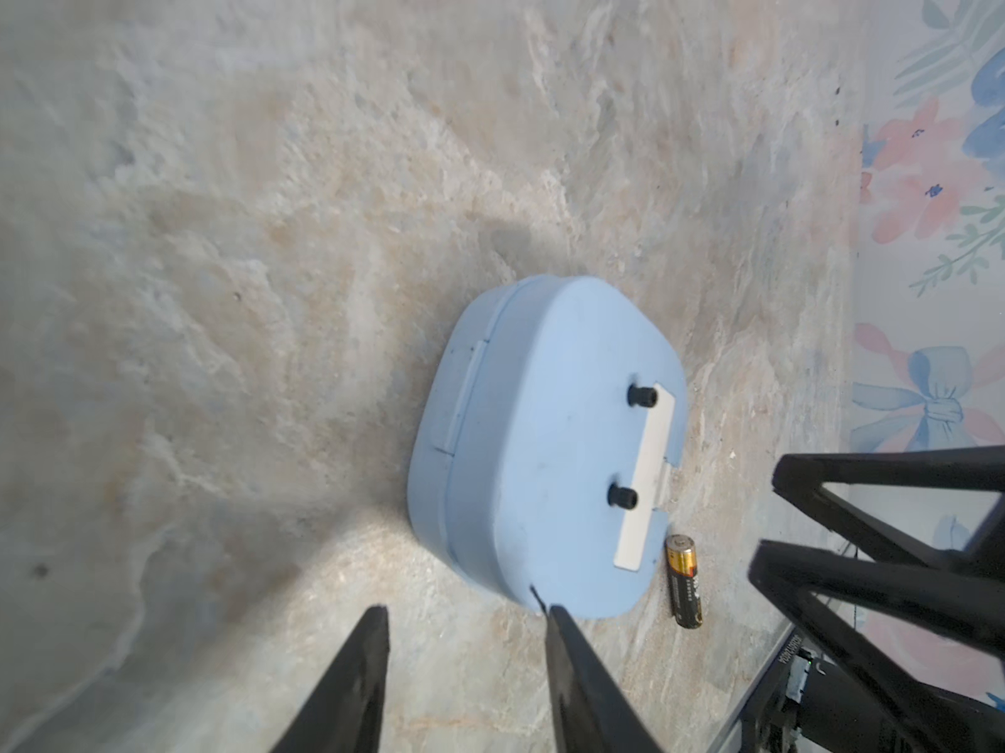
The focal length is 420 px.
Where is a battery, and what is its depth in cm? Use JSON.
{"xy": [679, 544], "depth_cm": 22.5}
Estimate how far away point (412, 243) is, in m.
0.124
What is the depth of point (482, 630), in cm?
14.7
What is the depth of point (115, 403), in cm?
8.4
